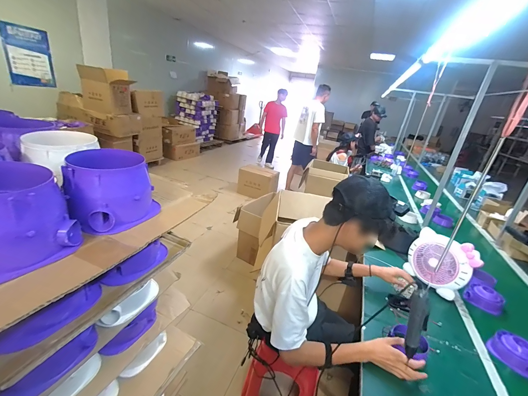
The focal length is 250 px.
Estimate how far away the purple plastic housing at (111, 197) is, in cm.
41.4
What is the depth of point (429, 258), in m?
1.123
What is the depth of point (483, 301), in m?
1.106
